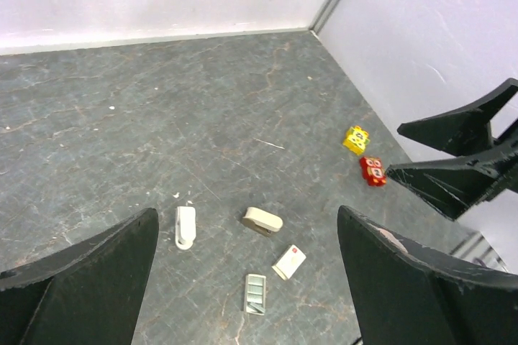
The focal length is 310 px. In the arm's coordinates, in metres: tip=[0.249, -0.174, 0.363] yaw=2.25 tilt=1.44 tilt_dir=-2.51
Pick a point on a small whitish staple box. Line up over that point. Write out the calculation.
Small whitish staple box: pixel (293, 258)
Spot straight below the gripper: (163, 312)
Offset right in the picture: about 0.202 m
Offset up in the picture: about 0.091 m
Picture right, in the arm's axes = (cos(yaw), sin(yaw)) = (cos(2.25), sin(2.25)) = (-0.628, 0.778)
Picture up, in the arm's axes = (-sin(yaw), cos(yaw)) = (-0.778, -0.628)
Move = offset right * picture right + offset up * picture up = 0.202 * (-0.628, 0.778) + 0.091 * (-0.778, -0.628) = (-0.198, 0.100) m
Target = tip + move = (0.249, -0.174) + (-0.198, 0.100) = (0.051, -0.074) m
Distance to move = sqrt((-0.198)^2 + 0.100^2) = 0.222 m
Lined up before moving (within 0.02 m)? 0.222 >= 0.02, so no
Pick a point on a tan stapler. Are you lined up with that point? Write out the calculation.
Tan stapler: pixel (263, 222)
Spot straight below the gripper: (163, 312)
Offset right in the picture: about 0.140 m
Offset up in the picture: about 0.140 m
Picture right, in the arm's axes = (cos(yaw), sin(yaw)) = (cos(2.25), sin(2.25)) = (-0.628, 0.778)
Picture up, in the arm's axes = (-sin(yaw), cos(yaw)) = (-0.778, -0.628)
Move = offset right * picture right + offset up * picture up = 0.140 * (-0.628, 0.778) + 0.140 * (-0.778, -0.628) = (-0.197, 0.021) m
Target = tip + move = (0.249, -0.174) + (-0.197, 0.021) = (0.052, -0.153) m
Distance to move = sqrt((-0.197)^2 + 0.021^2) = 0.198 m
Lined up (within 0.02 m)? 0.198 >= 0.02, so no
